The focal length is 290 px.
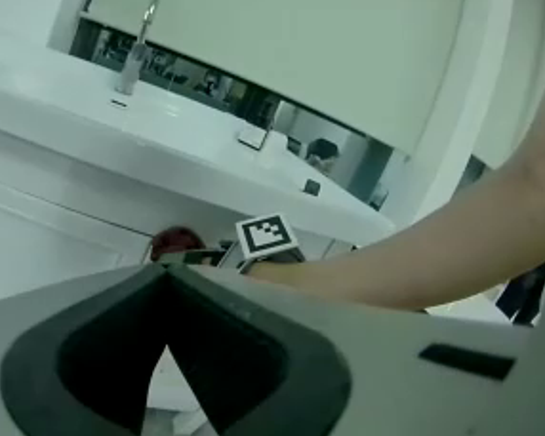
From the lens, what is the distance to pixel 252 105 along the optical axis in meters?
1.06

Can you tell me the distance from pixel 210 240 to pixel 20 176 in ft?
0.97

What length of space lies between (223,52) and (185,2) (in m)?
0.21

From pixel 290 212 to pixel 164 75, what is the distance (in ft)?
3.57

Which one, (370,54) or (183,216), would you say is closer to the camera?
(183,216)

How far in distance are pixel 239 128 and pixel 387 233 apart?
0.46 metres

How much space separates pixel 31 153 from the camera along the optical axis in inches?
10.79

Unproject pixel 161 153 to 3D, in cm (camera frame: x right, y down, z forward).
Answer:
(-12.5, -7.2, 30.9)

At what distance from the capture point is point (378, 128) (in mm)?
1230

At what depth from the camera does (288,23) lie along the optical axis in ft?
2.88

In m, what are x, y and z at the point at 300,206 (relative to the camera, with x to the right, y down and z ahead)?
(0.038, -0.015, 0.418)

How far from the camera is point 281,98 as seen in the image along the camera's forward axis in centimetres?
102.9

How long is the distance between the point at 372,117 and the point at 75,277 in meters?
1.19

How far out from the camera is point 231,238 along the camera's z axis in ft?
1.50

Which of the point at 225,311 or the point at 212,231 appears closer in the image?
the point at 225,311

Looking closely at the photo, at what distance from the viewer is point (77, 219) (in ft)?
1.15

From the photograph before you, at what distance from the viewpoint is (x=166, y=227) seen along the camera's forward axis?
0.41 metres

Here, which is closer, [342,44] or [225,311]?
[225,311]

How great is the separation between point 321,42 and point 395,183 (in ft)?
2.54

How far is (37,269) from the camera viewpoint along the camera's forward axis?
1.204 feet

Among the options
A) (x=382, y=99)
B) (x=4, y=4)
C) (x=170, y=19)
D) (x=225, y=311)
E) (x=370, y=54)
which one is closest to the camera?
(x=225, y=311)

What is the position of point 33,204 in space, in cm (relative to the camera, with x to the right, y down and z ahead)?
(-32.3, 0.2, 31.2)

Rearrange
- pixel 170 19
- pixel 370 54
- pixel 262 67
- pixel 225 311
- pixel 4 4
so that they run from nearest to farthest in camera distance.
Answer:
pixel 225 311 → pixel 4 4 → pixel 170 19 → pixel 262 67 → pixel 370 54
